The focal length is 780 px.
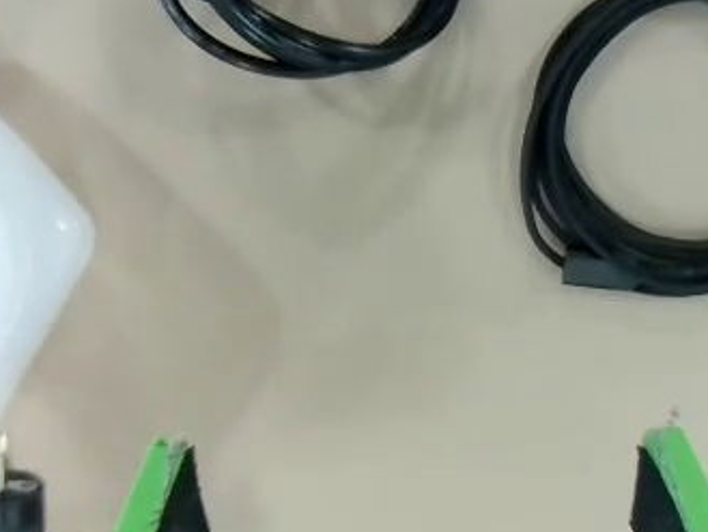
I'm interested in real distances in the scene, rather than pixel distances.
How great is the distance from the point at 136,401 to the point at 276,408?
0.076m

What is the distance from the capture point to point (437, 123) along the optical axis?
34.1cm

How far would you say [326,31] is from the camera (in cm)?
34.6

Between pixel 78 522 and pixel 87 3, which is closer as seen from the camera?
pixel 87 3

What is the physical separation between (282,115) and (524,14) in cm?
11.9

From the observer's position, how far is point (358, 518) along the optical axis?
1.220ft

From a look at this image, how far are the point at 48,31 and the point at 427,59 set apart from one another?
0.197 metres

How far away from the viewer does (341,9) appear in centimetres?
34.3

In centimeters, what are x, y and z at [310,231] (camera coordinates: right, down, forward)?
(-2.0, -1.6, 35.8)

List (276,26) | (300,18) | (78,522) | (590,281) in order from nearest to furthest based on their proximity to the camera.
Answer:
(276,26), (590,281), (300,18), (78,522)

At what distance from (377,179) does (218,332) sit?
0.350ft

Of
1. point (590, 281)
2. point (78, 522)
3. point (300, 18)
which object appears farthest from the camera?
point (78, 522)

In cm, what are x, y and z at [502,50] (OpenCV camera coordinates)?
(6.5, -9.5, 33.2)

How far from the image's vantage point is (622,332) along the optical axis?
33.7 cm

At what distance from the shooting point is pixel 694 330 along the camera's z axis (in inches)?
13.00

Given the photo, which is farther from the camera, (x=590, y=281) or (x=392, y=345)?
(x=392, y=345)

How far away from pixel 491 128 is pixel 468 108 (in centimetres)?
1.4

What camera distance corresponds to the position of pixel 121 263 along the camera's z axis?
14.93 inches

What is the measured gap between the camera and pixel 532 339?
345 mm

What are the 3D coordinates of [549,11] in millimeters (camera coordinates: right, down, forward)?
(86, -113, 326)

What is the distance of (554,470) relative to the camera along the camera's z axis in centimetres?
35.0

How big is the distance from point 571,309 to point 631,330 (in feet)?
0.097

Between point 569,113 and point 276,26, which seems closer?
point 276,26
